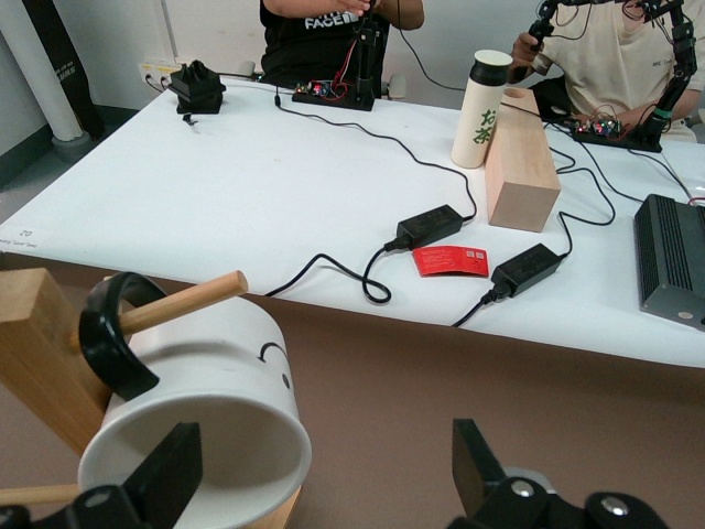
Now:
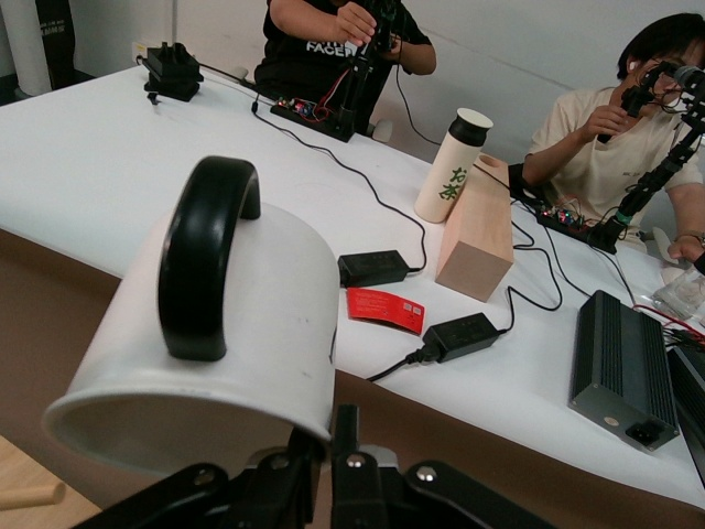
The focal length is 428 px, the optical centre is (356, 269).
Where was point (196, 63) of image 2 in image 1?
[215, 74]
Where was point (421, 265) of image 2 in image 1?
[472, 212]
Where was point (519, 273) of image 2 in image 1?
[567, 197]
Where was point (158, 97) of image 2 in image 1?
[192, 117]
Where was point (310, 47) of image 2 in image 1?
[308, 25]
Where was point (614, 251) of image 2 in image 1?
[659, 149]
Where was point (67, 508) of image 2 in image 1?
hidden
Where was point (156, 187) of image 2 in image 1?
[221, 202]
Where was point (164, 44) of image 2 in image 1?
[184, 65]
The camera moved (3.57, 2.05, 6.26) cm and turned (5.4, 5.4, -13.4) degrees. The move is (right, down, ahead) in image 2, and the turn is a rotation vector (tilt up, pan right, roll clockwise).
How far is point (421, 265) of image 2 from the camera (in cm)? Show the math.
Same point in image 1: (472, 212)
Lens distortion: small
Corrected for the turn = (472, 212) rotated by (-5.4, -5.4, 13.4) degrees = (435, 276)
Shift in x = 435 - 421 = 14 px
Pixels from centre = 435 - 356 = 79 px
Depth = (focal length * move right - pixels from centre * move ahead) / shift = (428 * 3.57 - 79 * 6.26) / 14 = (1527.96 - 494.54) / 14 = 1033.42 / 14 = 73.8 cm
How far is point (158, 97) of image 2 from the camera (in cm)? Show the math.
Same point in image 1: (192, 117)
Lens distortion: small
Corrected for the turn = (192, 117) rotated by (-5.4, -5.4, 13.4) degrees = (187, 118)
Shift in x = 187 - 158 = 29 px
Pixels from centre = 187 - 356 = -169 px
Depth = (focal length * move right - pixels from centre * move ahead) / shift = (428 * 3.57 - (-169) * 6.26) / 29 = (1527.96 - (-1057.94)) / 29 = 2585.9 / 29 = 89.2 cm
